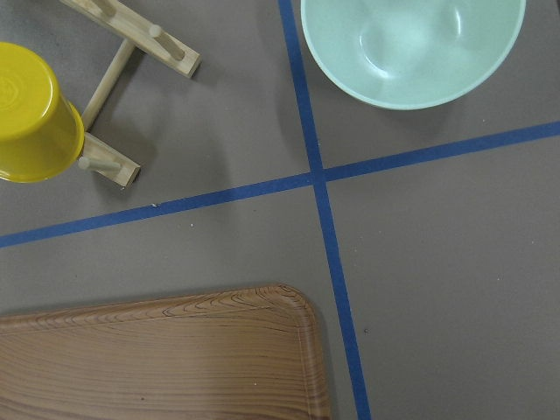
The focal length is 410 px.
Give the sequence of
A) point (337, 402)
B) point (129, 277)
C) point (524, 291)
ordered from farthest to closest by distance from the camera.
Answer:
point (129, 277) → point (337, 402) → point (524, 291)

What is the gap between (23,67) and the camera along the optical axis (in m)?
0.246

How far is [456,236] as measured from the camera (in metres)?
0.303

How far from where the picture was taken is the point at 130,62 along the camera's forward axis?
0.337 meters

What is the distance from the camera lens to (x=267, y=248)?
1.062ft

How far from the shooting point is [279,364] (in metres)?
0.310

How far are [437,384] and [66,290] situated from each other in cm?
31.3

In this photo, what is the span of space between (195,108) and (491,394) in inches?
12.48

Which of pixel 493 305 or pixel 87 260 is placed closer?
pixel 493 305

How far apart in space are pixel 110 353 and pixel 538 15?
16.30 inches

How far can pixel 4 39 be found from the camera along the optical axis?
35.3 cm

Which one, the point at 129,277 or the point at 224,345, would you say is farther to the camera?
the point at 129,277

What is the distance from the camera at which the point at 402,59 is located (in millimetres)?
295

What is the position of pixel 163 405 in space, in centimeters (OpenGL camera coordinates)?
(-9.3, -15.5, -32.4)

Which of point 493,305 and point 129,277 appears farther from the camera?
point 129,277

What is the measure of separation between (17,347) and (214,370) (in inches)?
6.85

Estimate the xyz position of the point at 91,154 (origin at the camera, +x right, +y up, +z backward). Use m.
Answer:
(-0.146, 0.044, -0.315)

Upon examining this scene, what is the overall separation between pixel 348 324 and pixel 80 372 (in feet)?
0.732

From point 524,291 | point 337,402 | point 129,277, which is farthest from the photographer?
point 129,277

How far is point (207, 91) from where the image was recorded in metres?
0.328

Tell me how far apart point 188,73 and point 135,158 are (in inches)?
3.30

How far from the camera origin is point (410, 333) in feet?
1.015

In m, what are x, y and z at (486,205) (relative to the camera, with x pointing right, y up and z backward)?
(0.153, 0.005, -0.300)
